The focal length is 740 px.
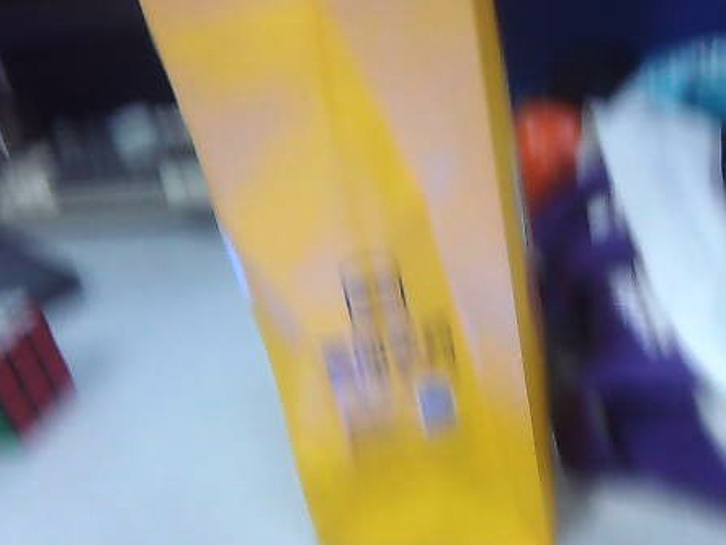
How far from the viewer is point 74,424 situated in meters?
0.439

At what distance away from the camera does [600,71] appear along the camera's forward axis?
22.80 inches

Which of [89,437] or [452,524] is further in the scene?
[89,437]

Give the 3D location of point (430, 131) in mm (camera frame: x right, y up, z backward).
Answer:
(20, 41, -216)

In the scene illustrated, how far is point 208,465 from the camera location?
38.2cm

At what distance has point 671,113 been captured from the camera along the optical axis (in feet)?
1.502

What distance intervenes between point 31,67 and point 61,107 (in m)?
0.047

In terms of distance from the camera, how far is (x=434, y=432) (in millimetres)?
262

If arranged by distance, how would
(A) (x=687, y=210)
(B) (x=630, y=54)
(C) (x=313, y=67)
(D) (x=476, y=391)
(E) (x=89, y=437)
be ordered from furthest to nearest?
(B) (x=630, y=54) → (E) (x=89, y=437) → (A) (x=687, y=210) → (D) (x=476, y=391) → (C) (x=313, y=67)

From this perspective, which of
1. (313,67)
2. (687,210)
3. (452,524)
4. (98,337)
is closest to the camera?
(313,67)

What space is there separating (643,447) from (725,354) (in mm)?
49

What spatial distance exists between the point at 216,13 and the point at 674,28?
0.542 meters

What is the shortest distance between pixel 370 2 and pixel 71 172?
61.5 centimetres

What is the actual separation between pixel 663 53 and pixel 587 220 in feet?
1.139

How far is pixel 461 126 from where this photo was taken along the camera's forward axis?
8.45 inches

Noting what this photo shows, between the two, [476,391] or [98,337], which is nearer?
[476,391]

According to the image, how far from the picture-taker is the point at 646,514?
293mm

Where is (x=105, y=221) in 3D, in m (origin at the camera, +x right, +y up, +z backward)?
(-0.242, 0.047, -0.726)

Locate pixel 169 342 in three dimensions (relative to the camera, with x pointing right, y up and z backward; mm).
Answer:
(-128, -47, -503)

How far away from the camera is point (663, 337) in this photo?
301 millimetres

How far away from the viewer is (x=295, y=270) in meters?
0.242

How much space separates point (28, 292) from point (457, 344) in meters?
0.421

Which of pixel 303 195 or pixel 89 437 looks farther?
pixel 89 437
